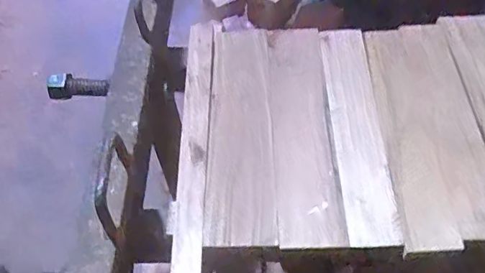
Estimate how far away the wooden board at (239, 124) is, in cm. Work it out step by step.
Opposite edges: (241, 31), (239, 245)
Actual size ≈ 32.4 cm
Size in pixels = √((241 − 239)² + (245 − 31)²) = 214 px
Focal length ≈ 490 px
Depth = focal length × actual size ÷ size in pixels = 490 × 32.4 ÷ 214 = 74.2 cm
